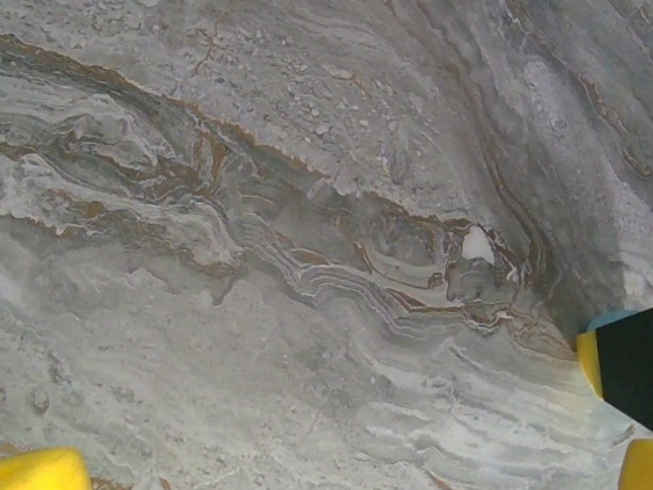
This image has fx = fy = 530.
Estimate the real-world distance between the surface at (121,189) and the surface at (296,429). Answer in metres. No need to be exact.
0.11 metres
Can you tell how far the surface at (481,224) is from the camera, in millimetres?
266 millimetres
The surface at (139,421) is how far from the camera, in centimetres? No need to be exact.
17 centimetres
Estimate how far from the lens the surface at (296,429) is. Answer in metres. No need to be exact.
0.20 metres
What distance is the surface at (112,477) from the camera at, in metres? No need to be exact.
0.17 metres
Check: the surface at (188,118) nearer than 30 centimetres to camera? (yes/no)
yes
